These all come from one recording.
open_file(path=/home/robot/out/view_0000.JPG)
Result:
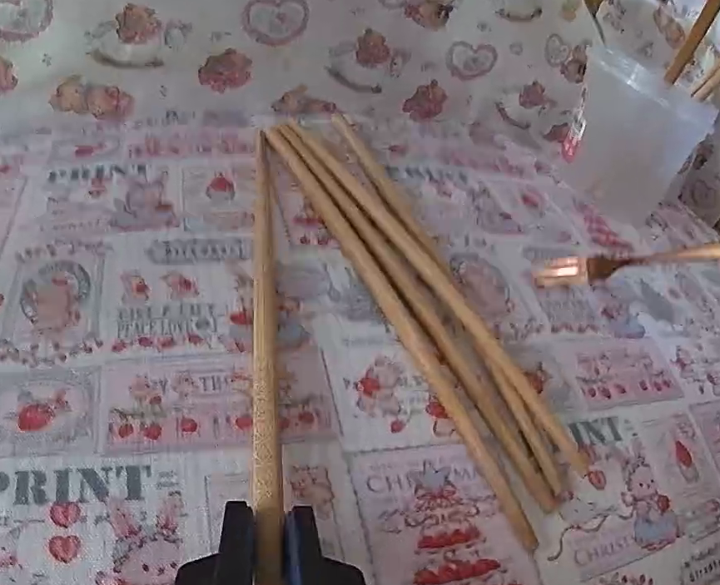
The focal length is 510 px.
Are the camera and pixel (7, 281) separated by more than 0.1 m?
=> yes
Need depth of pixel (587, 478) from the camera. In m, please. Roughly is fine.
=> 0.16 m
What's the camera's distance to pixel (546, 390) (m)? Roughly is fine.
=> 0.19 m
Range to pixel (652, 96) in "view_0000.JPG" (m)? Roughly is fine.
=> 0.25 m
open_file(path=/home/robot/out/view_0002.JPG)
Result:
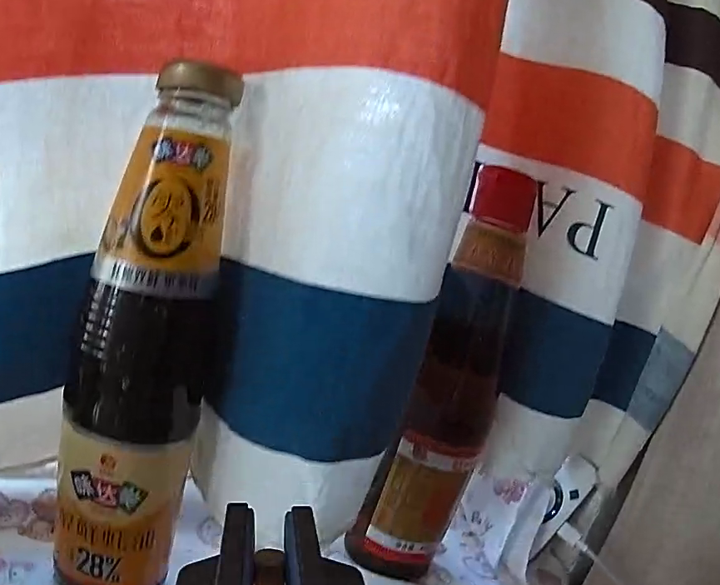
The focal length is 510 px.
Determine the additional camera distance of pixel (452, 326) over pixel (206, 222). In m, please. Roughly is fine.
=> 0.11 m
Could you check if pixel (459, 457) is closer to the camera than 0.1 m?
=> no
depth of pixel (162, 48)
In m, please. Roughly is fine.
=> 0.18 m
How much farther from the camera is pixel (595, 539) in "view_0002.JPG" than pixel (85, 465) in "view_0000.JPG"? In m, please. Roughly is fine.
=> 0.22 m
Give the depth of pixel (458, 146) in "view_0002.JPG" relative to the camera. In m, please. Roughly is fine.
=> 0.18 m
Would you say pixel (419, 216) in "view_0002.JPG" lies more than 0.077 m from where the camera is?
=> yes
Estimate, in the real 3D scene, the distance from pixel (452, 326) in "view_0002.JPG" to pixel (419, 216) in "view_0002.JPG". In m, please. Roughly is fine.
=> 0.12 m
